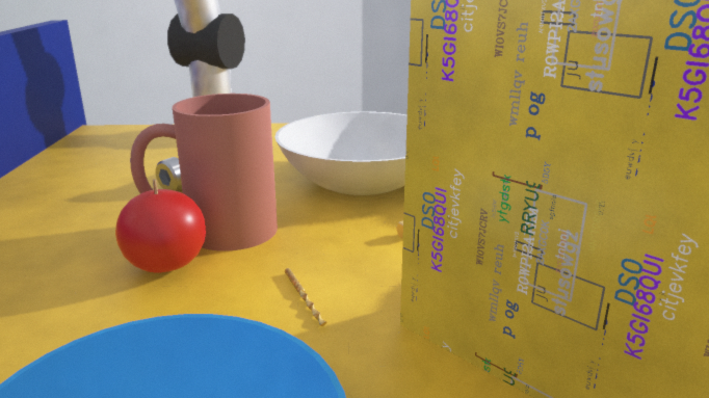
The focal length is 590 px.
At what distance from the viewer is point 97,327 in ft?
1.131

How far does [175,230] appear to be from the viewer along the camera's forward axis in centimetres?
38.0

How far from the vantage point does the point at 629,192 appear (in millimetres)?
231

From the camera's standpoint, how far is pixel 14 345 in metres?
0.328

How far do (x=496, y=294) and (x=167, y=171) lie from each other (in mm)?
349

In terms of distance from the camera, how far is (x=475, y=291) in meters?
0.300

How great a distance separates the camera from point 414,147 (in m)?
0.302

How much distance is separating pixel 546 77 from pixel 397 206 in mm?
280

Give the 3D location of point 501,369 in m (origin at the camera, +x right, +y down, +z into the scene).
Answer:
(0.075, 0.087, 0.302)

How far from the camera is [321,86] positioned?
2.926 metres

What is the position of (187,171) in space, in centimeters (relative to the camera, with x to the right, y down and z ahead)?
(-12.1, -2.0, 42.1)

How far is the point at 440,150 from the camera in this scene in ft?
0.954

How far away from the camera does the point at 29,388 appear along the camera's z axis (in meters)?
0.249

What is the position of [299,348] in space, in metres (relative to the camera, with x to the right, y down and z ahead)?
(-0.025, 0.069, 0.267)

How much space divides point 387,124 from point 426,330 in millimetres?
325
